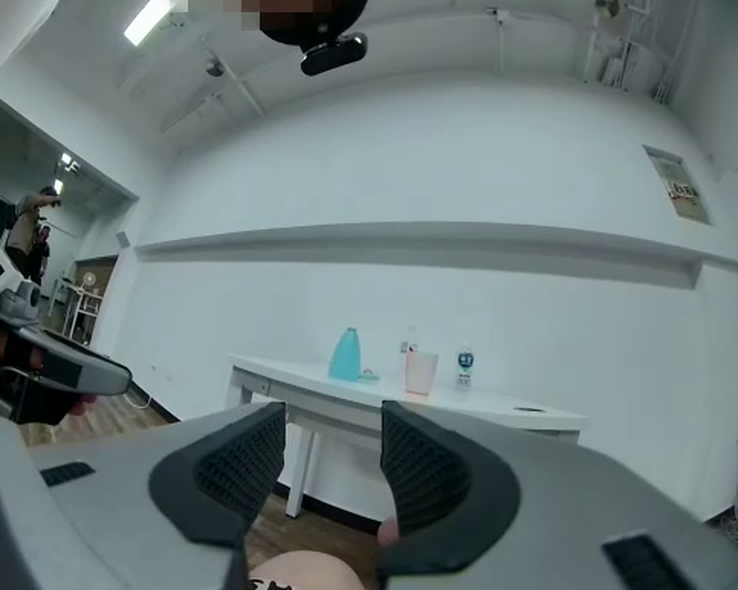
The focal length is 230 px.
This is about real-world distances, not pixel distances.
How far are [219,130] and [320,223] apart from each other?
7.463 ft

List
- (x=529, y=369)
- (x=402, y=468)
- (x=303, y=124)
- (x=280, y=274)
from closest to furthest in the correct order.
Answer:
(x=402, y=468)
(x=529, y=369)
(x=280, y=274)
(x=303, y=124)

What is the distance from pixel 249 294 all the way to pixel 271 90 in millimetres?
2039

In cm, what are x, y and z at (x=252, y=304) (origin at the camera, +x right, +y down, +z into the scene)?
(-71.6, 6.5, 130.8)

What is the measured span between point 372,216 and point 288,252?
0.59m

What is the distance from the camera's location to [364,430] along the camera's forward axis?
458mm

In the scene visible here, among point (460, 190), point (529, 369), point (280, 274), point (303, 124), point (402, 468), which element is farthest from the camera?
point (303, 124)

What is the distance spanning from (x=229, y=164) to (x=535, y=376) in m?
2.58

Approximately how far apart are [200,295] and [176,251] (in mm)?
753

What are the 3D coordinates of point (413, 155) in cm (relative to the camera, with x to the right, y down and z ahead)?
(27.0, -78.5, 119.1)

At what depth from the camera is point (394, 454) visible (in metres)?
0.10

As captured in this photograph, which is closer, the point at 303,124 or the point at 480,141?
the point at 480,141

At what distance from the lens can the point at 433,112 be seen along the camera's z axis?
1268 mm

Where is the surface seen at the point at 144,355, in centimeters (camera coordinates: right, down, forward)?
(-196.6, 56.6, 144.0)

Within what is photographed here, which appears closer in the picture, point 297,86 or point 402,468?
point 402,468

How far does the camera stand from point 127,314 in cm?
168.3

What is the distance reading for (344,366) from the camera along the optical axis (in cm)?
57.0

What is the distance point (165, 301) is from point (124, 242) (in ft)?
4.18

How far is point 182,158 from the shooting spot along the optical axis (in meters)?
2.10

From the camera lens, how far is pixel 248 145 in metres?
1.67

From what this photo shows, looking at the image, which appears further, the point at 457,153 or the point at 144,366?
the point at 144,366

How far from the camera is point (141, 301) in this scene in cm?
166.0

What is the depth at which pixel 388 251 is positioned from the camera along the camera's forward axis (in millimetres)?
1207
